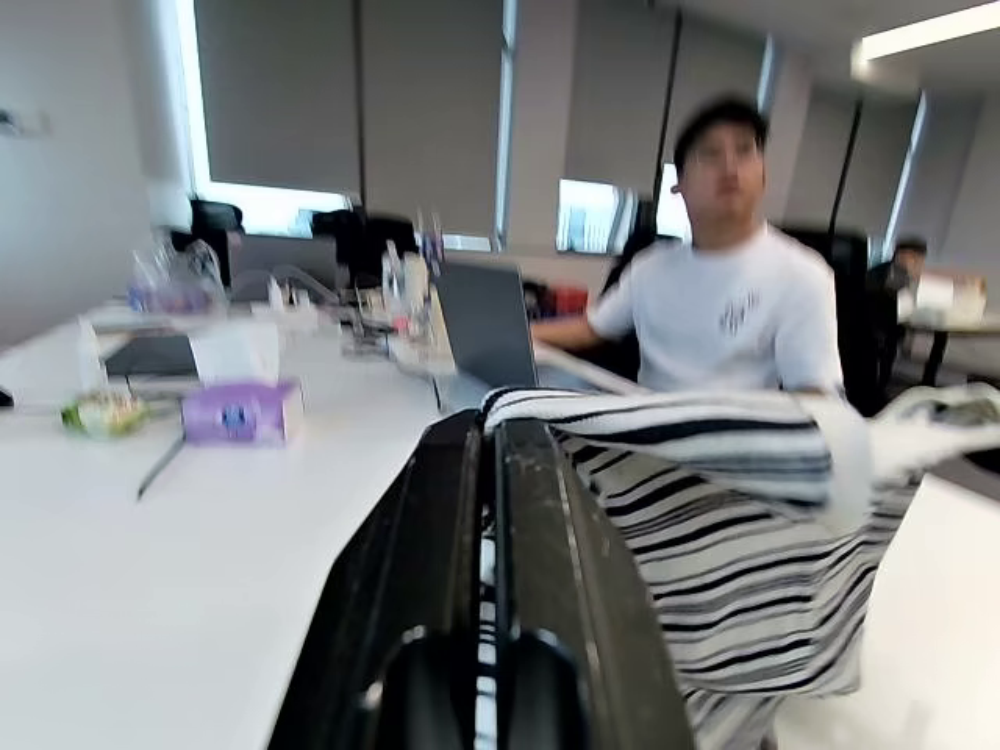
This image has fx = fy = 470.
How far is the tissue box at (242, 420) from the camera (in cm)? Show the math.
Real size ≈ 7.9 cm
Edges: (242, 383), (242, 442)
Apparent size = 442 - 383 = 59 px
Depth = focal length · real size / apparent size = 470 · 7.9 / 59 = 62.9 cm
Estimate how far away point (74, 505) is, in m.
0.466
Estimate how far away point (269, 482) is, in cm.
53.9
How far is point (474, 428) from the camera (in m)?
0.085
